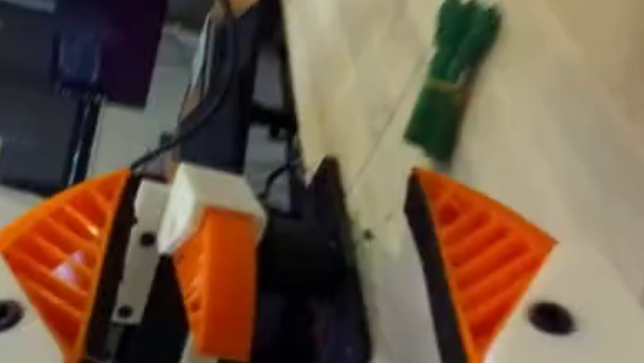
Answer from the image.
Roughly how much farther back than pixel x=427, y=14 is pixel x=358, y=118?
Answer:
8.8 cm
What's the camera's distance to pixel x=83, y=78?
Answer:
219.4 cm
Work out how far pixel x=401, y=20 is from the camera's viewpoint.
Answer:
49.4 cm
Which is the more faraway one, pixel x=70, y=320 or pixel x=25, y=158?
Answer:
pixel x=25, y=158
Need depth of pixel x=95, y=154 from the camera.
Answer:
292.5 cm
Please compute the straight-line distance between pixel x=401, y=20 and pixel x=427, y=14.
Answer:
4.2 cm
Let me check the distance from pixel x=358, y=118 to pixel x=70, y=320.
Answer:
41.8 cm
